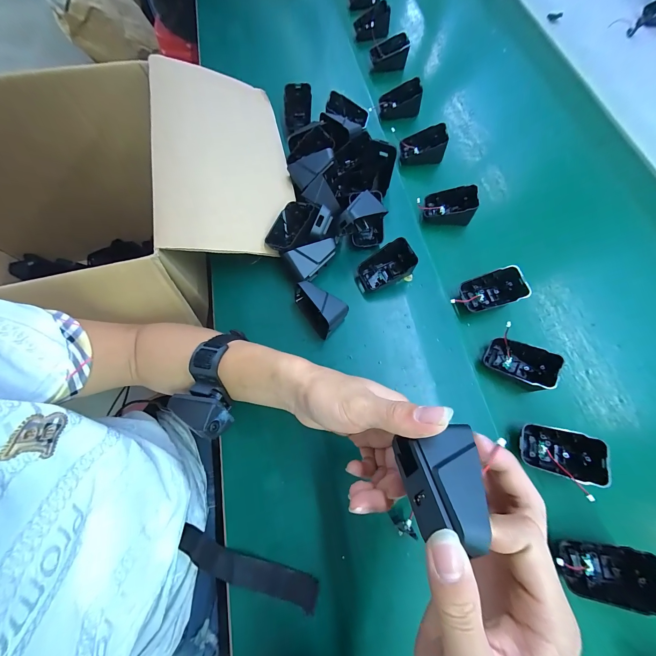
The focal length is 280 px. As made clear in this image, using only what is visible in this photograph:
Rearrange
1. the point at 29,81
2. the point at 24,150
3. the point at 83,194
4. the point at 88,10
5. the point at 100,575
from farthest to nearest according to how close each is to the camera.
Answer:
1. the point at 88,10
2. the point at 83,194
3. the point at 24,150
4. the point at 29,81
5. the point at 100,575

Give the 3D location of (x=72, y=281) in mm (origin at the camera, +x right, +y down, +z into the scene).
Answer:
(-270, -49, 295)

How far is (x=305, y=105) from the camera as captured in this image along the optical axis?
1.516 feet

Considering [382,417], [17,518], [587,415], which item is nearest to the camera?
[382,417]

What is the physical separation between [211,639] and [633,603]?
44.5 centimetres

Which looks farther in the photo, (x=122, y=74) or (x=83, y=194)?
(x=83, y=194)

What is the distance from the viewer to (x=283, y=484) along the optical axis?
0.294 meters

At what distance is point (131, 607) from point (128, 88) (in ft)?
2.263

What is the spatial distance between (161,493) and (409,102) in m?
0.670

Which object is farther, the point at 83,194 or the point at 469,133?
the point at 83,194

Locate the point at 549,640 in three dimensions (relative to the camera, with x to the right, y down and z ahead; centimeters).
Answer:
(10.1, 14.1, 12.7)

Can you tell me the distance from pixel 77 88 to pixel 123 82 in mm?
71

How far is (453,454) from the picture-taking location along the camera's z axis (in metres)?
0.163

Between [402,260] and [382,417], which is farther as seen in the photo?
[402,260]

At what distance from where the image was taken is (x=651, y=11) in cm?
58.7

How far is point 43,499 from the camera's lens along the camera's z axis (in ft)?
0.747

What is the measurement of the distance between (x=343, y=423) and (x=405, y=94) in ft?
1.813

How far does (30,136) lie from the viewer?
1.589 feet

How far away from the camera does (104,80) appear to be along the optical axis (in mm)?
431

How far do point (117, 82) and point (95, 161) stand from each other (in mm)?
165

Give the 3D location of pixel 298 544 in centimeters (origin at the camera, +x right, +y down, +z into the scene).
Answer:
(-2.8, 21.1, 27.2)

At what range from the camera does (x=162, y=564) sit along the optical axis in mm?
300

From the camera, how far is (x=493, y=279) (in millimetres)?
347
